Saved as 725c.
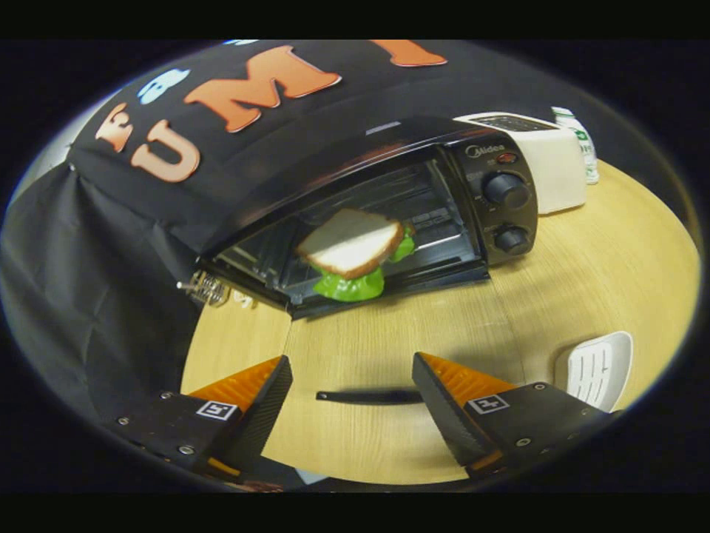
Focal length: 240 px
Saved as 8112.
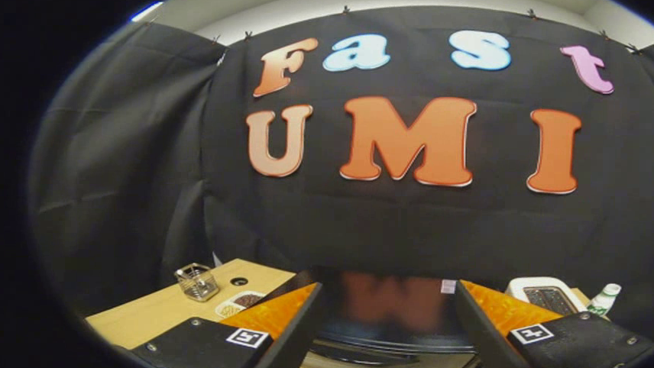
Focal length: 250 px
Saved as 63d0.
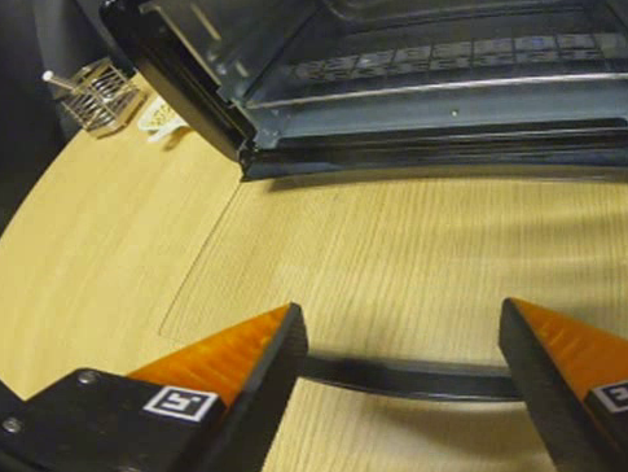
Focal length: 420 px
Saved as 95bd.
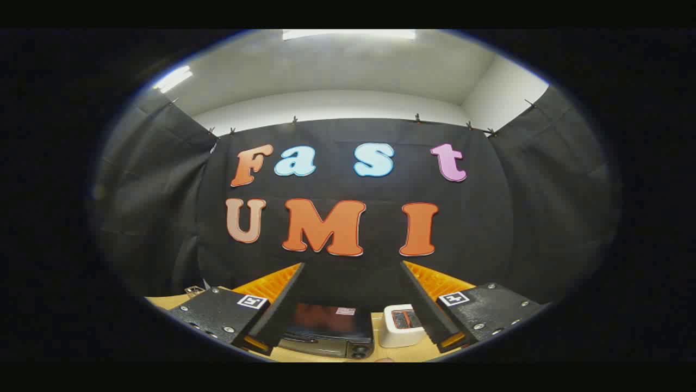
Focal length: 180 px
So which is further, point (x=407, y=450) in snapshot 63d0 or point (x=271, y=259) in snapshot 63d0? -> Point (x=271, y=259) in snapshot 63d0.
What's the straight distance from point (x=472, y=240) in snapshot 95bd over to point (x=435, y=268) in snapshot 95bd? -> About 0.252 metres.
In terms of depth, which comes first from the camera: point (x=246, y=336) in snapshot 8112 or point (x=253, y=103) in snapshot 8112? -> Point (x=246, y=336) in snapshot 8112.
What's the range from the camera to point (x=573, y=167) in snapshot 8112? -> About 0.429 metres.
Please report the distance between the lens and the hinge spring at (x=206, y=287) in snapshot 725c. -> About 0.611 metres.
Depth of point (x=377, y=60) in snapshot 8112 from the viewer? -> About 0.669 metres.
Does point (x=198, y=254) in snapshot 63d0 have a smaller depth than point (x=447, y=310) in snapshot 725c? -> No.
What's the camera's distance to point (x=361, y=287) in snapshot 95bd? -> About 0.683 metres.
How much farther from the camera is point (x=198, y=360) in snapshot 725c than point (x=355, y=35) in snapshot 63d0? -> 0.148 metres.
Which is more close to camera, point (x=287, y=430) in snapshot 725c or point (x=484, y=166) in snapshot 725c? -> Point (x=484, y=166) in snapshot 725c.
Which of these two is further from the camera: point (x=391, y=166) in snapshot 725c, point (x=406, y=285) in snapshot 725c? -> Point (x=406, y=285) in snapshot 725c.
